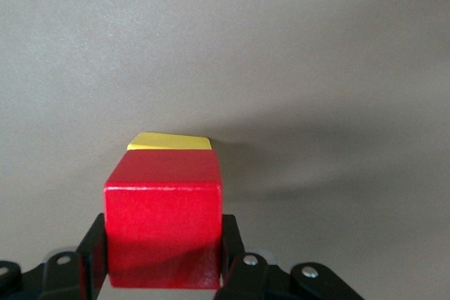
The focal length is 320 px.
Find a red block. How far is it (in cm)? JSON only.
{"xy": [162, 193], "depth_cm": 13.2}
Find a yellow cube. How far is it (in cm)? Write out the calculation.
Pixel: (147, 139)
Edges: (132, 141), (209, 141)
Span in the image = 209 - 132 = 77 px
Real span ≈ 5.3 cm
Distance = focal length · real span / span in the image = 320 · 5.3 / 77 = 22.0 cm
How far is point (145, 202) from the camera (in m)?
0.13
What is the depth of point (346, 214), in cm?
23.6
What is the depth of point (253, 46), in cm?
22.4
